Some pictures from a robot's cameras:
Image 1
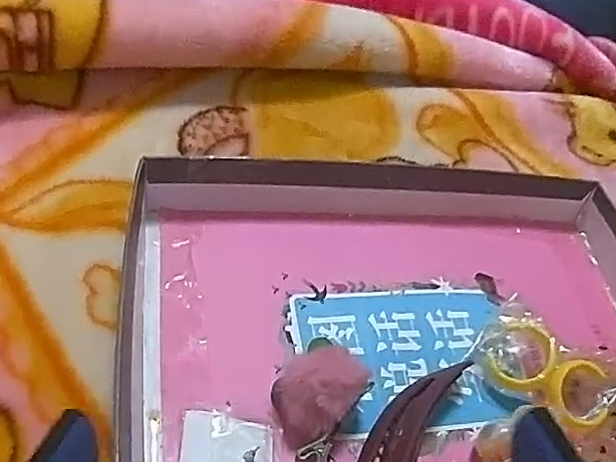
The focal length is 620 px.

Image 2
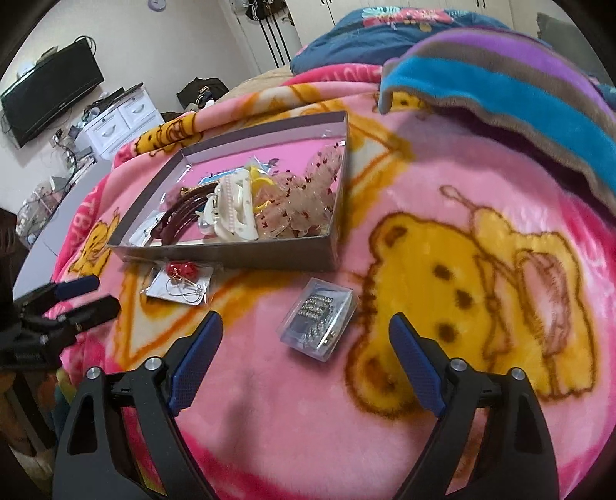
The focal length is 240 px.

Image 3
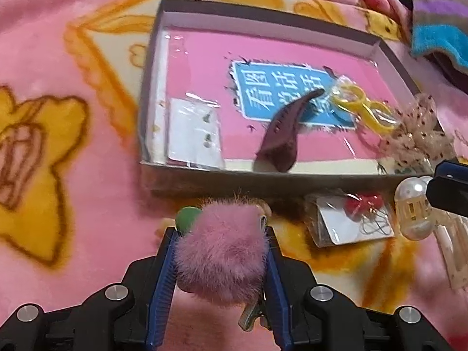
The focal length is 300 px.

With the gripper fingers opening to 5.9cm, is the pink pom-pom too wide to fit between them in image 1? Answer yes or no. No
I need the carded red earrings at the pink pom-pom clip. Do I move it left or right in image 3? Left
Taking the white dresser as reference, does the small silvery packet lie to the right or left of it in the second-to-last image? Right
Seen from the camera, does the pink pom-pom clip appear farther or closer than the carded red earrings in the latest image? Closer
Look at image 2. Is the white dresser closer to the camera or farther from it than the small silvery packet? Farther
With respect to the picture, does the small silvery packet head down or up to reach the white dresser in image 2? Up
